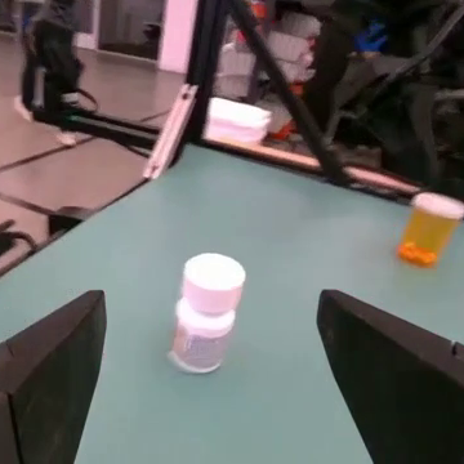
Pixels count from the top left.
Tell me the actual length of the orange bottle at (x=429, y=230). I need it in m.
0.075 m.
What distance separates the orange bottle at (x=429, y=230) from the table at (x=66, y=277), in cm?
35.0 cm.
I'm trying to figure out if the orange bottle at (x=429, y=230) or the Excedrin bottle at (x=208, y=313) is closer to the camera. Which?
The Excedrin bottle.
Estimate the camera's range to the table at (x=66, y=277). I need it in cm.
31.7 cm.
